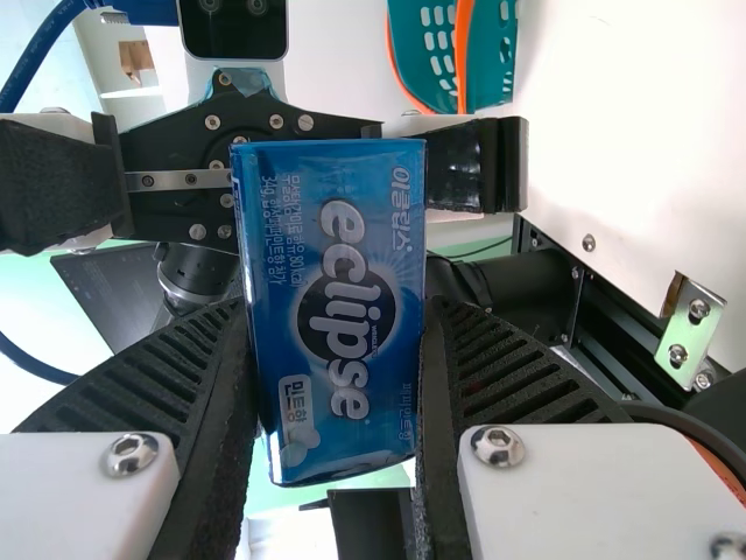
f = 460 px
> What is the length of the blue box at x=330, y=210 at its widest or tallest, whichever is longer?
It measures roughly 2.8 inches.
